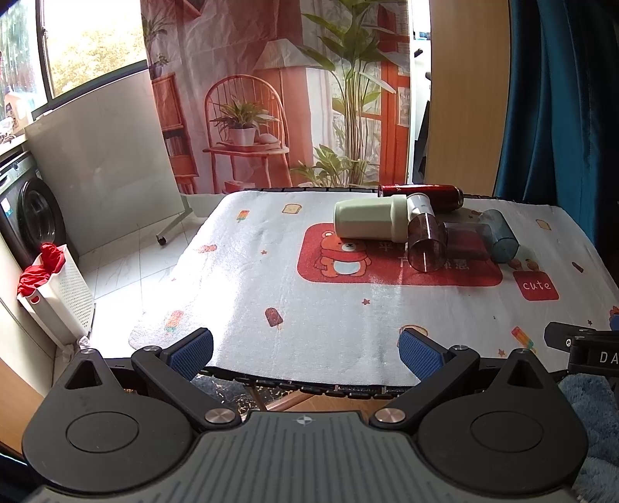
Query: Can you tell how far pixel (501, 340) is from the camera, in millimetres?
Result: 345 millimetres or so.
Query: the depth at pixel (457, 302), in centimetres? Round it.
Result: Somewhere near 41 centimetres.
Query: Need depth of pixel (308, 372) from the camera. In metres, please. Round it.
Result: About 0.35 metres.
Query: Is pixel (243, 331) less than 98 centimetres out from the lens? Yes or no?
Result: yes
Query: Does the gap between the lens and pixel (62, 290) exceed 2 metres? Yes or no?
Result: no
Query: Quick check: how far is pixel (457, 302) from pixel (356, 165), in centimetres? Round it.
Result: Roughly 82 centimetres in a straight line.
